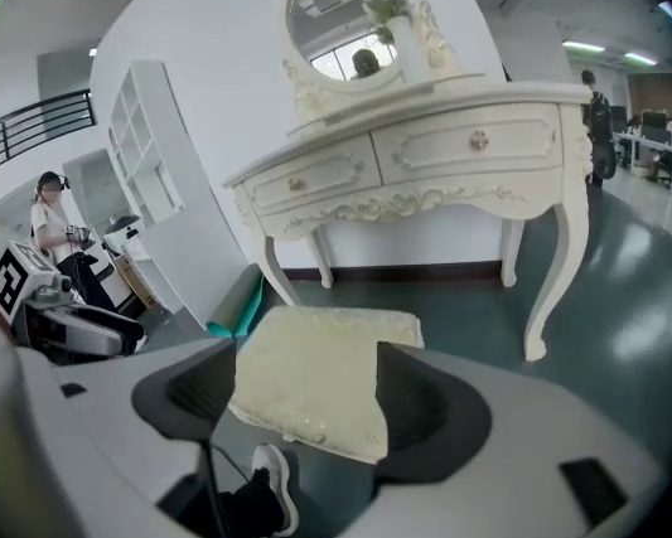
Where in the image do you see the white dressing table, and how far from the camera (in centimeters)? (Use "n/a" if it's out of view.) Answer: column 410, row 171, 36.2 cm
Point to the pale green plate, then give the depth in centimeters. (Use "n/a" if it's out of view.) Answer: n/a
